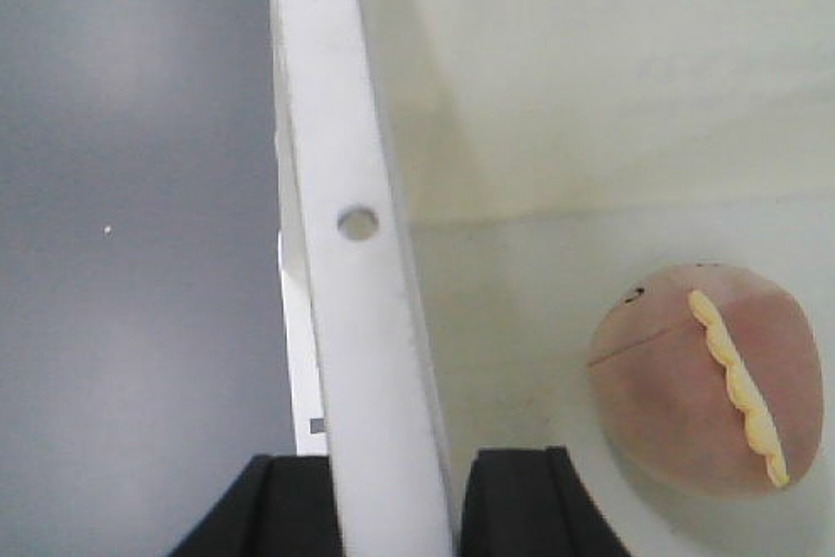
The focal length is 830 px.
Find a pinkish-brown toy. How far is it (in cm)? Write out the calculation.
Position in the image: (707, 375)
Edges: (705, 265), (705, 493)
Size in pixels = 493 − 265 = 228 px
True size ≈ 8.0 cm
Distance from the camera = focal length × true size ÷ size in pixels = 830 × 8.0 ÷ 228 = 29.1 cm
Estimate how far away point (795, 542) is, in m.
0.327
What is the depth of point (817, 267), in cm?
37.7
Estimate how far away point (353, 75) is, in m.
0.123
